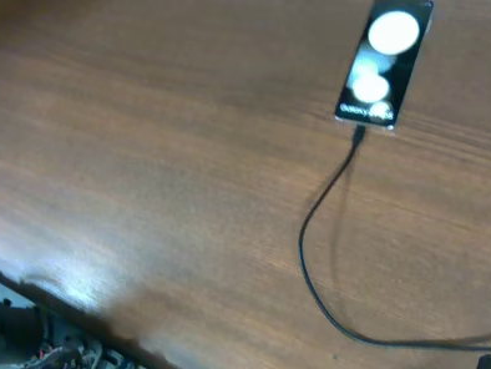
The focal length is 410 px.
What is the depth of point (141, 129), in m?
0.541
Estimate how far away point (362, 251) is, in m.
0.415
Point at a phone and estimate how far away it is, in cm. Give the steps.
Location: (400, 18)
Edges: (357, 50), (412, 70)
Apparent span = sqrt((412 - 357)^2 + (70 - 50)^2) = 59 px
Real span: about 7.0 cm
Depth = focal length * real span / apparent span = 410 * 7.0 / 59 = 48.6 cm
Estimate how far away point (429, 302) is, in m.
0.384
